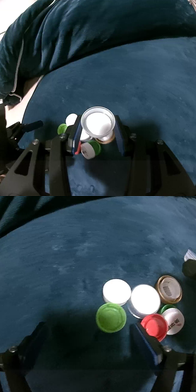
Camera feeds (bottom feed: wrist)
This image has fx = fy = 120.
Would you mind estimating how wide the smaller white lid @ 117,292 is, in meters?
0.030 m.

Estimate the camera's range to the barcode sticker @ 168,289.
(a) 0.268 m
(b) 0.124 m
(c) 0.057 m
b

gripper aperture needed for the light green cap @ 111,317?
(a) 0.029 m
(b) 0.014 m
a

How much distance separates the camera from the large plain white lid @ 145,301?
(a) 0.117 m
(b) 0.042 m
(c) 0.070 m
a

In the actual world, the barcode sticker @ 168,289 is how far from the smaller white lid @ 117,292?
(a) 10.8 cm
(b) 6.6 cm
b

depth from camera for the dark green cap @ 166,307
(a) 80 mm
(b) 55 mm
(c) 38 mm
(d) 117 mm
d

